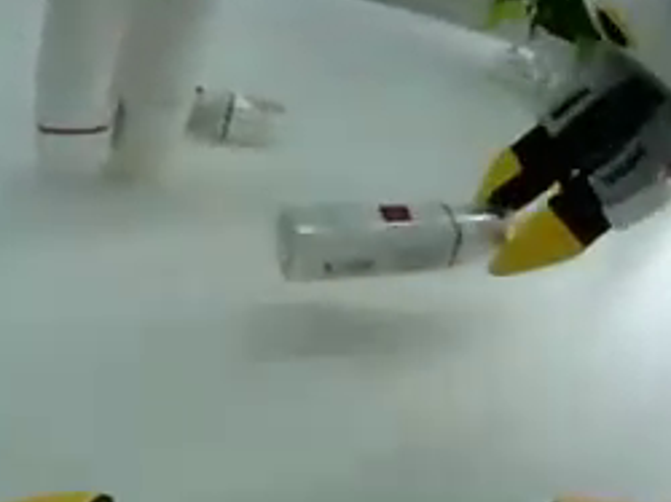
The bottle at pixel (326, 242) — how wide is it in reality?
31 millimeters
